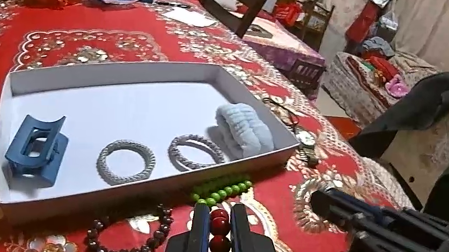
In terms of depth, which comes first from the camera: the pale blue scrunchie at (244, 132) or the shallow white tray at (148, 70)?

The pale blue scrunchie is the nearer one.

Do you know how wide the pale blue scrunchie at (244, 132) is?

Approximately 5.2 cm.

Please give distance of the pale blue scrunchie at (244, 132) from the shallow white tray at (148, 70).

I'd say 18.1 cm.

